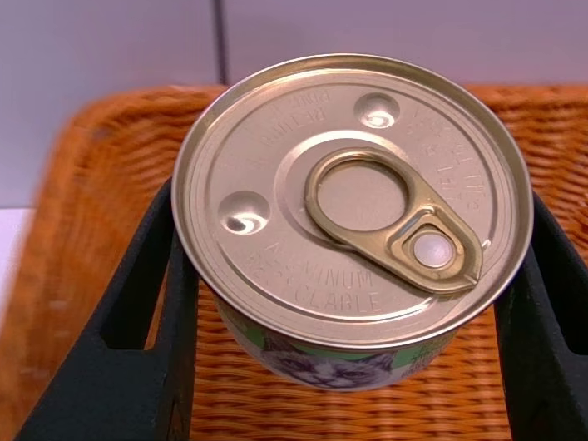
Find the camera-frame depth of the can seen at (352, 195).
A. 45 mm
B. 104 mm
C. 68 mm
B
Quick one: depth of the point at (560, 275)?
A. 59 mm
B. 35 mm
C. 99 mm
C
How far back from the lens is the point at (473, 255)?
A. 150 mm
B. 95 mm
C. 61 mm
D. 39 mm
B
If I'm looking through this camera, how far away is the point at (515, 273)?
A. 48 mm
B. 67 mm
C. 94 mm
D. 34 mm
C
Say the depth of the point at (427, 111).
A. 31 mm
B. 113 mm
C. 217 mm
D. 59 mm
B
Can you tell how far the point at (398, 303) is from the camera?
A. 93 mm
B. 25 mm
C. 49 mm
A
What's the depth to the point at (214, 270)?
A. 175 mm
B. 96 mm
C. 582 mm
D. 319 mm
B
